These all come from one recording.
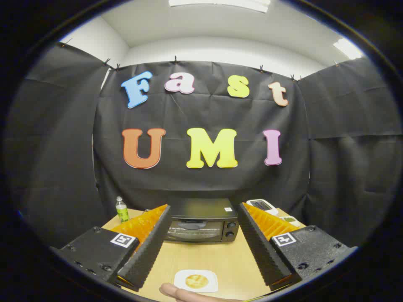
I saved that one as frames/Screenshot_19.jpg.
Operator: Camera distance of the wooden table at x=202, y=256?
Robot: 0.390 metres or so.
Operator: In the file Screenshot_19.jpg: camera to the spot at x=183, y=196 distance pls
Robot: 0.850 metres or so.
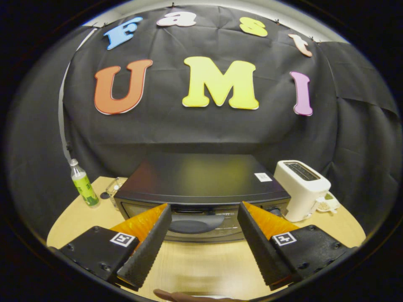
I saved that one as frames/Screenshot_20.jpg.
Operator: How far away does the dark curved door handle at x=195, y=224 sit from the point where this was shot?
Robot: Looks like 0.169 metres.
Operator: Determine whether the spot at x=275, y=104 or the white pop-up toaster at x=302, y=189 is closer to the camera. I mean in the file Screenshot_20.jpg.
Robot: The white pop-up toaster at x=302, y=189 is nearer the lens.
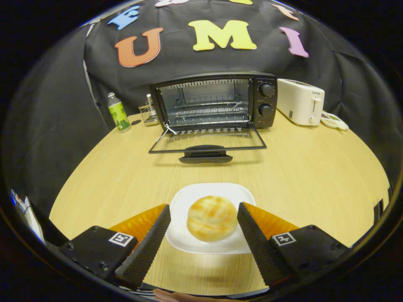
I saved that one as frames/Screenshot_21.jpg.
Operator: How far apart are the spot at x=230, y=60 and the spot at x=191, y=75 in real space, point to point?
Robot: That's roughly 0.450 metres.
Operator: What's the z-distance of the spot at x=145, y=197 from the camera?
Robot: 0.238 metres or so.
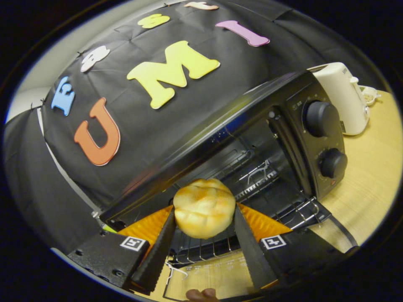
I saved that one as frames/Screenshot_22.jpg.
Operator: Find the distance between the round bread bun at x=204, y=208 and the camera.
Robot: The camera is 0.113 metres from the round bread bun at x=204, y=208.
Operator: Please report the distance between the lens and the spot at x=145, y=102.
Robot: Its depth is about 0.499 metres.
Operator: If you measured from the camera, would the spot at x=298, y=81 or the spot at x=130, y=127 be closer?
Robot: The spot at x=298, y=81 is in front.
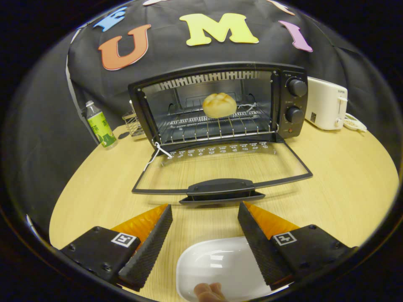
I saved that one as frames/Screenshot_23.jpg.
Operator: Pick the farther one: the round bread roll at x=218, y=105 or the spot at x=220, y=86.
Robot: The spot at x=220, y=86.
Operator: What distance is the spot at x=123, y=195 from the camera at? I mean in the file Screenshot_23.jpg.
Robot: The spot at x=123, y=195 sits about 0.221 metres away.
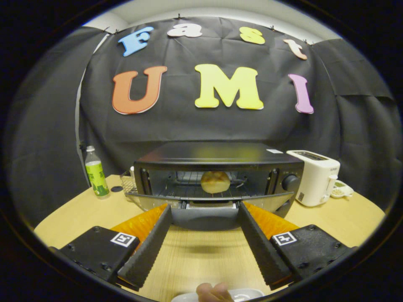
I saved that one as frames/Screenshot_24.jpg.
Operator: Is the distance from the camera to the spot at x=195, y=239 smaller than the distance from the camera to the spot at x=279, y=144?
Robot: Yes
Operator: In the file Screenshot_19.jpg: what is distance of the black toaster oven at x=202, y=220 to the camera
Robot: Looks like 0.455 metres.
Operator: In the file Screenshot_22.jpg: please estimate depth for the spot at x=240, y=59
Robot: That's 0.425 metres.
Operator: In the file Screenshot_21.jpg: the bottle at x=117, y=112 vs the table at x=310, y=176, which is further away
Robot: The bottle sits farther back.
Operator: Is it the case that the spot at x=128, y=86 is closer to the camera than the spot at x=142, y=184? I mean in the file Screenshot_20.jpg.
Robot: No
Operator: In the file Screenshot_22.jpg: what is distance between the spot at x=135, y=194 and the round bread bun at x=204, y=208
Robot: Best guess: 0.062 metres.
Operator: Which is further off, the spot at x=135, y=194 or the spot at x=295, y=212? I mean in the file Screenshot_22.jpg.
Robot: The more distant is the spot at x=295, y=212.
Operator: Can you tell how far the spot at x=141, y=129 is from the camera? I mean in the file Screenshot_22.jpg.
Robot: That's 0.509 metres.
